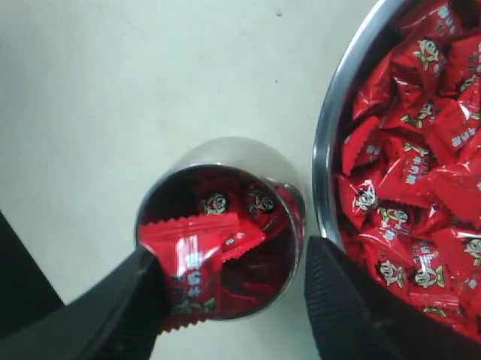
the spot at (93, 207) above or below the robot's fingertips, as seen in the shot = Above.
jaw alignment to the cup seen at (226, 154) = Left by 0.4 cm, up by 1.9 cm.
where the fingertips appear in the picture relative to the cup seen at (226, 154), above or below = Below.
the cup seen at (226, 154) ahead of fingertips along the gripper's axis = 5.4 cm.
